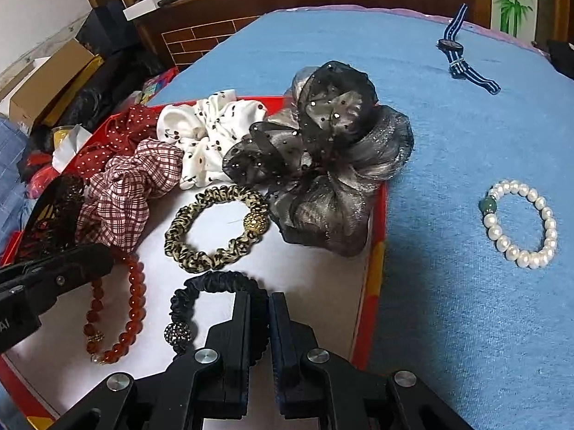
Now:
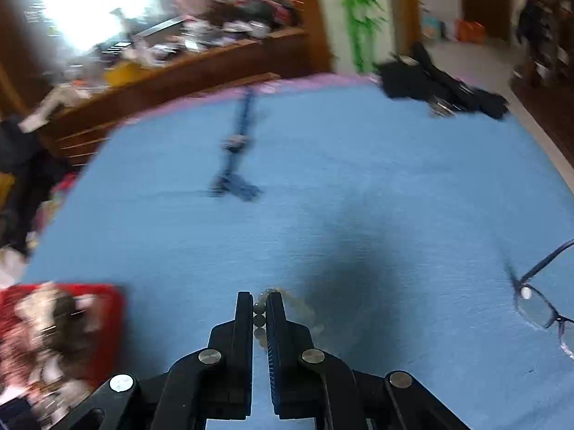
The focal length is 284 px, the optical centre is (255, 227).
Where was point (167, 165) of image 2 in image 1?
[371, 42]
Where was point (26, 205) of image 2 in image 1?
[114, 88]
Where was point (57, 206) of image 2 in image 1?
[151, 97]
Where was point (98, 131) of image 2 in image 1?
[226, 25]
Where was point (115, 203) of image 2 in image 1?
[304, 56]
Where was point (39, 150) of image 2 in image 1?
[137, 41]
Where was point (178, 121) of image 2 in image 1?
[359, 17]
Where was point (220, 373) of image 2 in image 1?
on the gripper
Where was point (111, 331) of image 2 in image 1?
hidden
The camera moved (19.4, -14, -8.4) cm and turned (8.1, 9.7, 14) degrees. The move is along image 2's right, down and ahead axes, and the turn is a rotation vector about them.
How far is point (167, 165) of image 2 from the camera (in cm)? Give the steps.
Same point in image 1: (371, 42)
Lens distortion: too large to triangulate
Depth ≈ 45.9 cm
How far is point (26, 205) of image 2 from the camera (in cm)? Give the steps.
Same point in image 1: (114, 88)
Lens distortion: too large to triangulate
Depth ≈ 87.5 cm
